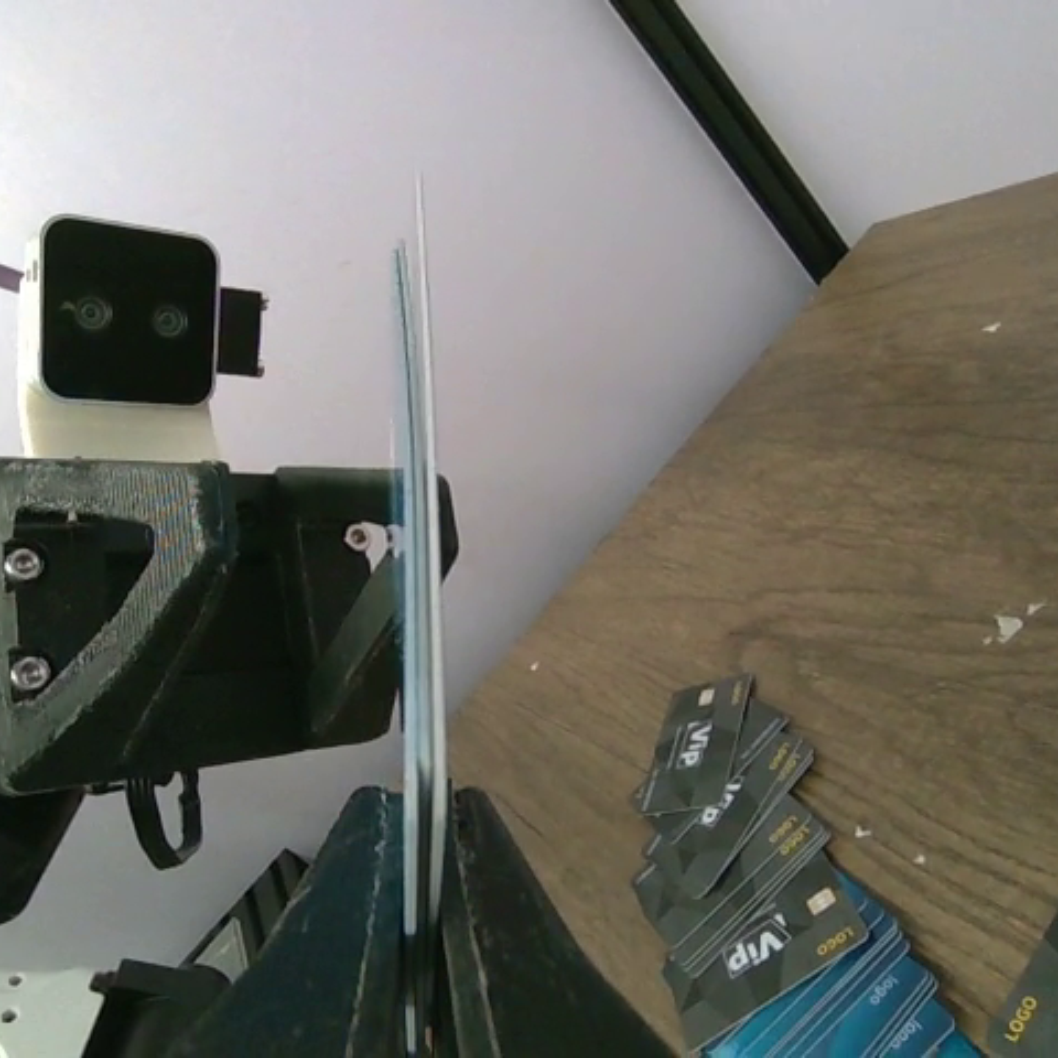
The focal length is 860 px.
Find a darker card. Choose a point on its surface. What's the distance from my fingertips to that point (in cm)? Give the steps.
Where the fingertips would meet: pixel (417, 839), depth ≈ 9.5 cm
Darker card: pixel (812, 924), depth ≈ 33.4 cm
Forward = object depth - fingertip depth = 33.4 - 9.5 = 23.9 cm
Right of the fingertips ≈ 15.9 cm
Down from the fingertips ≈ 12.1 cm
Straight-line distance = √(forward² + right² + down²) = √(23.9² + 15.9² + 12.1²) = 31.2 cm
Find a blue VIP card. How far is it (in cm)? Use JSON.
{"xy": [929, 1026], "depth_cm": 28.2}
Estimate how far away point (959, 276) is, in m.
0.599
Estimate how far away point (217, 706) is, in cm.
19.0
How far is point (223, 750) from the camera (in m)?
0.188
